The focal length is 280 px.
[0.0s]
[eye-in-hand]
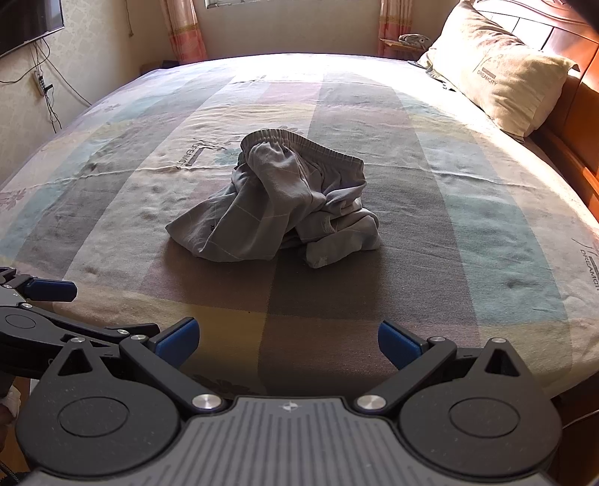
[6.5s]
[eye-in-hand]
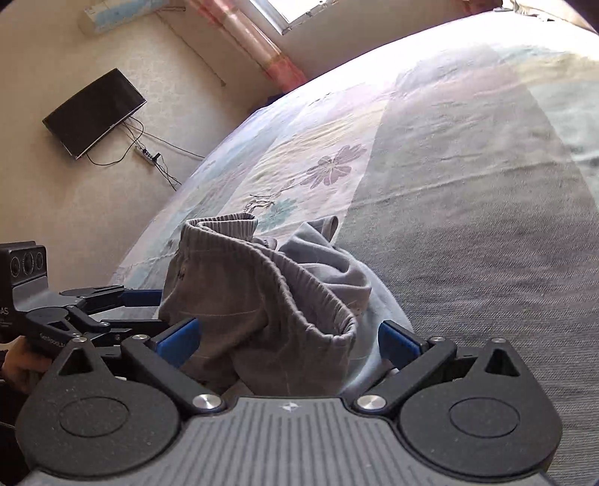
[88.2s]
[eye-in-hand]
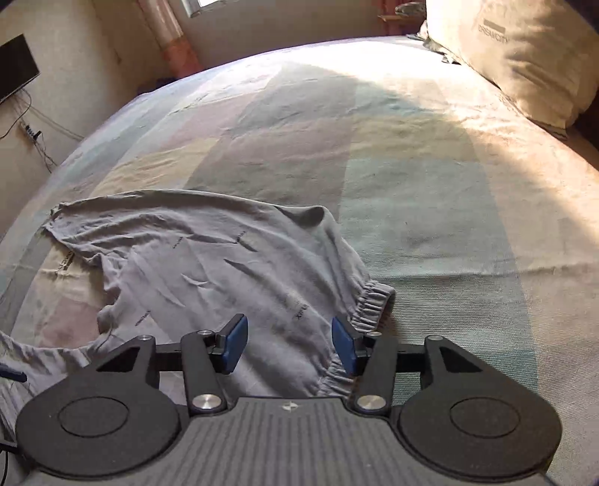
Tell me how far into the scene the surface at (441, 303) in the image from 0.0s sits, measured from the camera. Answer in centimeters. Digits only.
28.5
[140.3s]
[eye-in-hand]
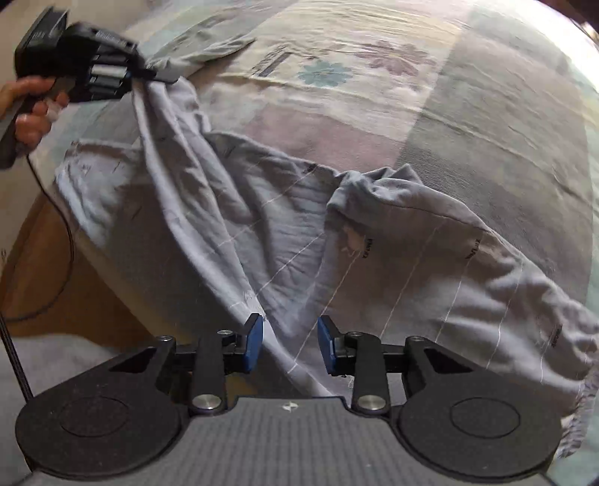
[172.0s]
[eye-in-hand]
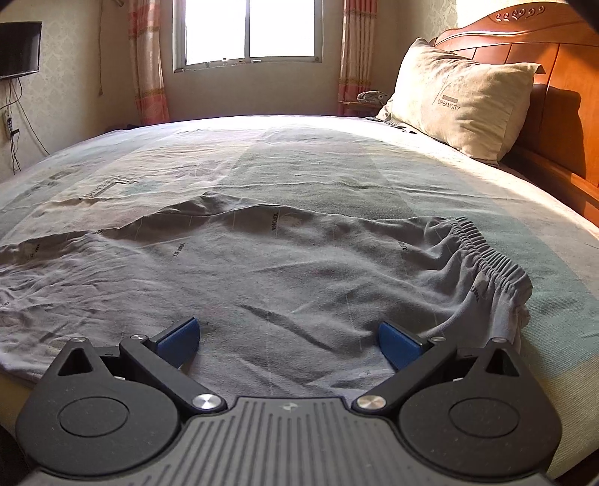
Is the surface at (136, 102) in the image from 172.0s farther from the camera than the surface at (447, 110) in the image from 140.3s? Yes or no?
yes
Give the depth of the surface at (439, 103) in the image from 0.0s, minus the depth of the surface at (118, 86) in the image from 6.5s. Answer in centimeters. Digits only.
-79.7
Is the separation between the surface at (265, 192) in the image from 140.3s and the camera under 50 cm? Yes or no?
yes
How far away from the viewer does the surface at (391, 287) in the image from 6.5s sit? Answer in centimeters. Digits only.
19.3
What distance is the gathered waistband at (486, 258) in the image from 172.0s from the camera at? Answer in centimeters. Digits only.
16.2
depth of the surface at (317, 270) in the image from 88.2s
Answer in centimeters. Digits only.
24.6
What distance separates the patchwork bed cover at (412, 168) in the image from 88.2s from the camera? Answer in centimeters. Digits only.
30.3
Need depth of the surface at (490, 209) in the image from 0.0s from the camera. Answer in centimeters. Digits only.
37.8
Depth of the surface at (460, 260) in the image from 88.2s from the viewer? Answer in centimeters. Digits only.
21.6
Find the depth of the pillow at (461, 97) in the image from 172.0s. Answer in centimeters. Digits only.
58.6
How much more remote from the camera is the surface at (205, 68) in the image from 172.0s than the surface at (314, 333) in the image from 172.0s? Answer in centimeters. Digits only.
195.4
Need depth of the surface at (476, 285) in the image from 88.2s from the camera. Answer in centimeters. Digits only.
19.8
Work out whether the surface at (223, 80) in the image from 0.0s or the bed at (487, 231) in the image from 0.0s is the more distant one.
surface at (223, 80) in the image from 0.0s
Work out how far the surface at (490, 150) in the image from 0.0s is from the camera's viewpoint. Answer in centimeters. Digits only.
51.2
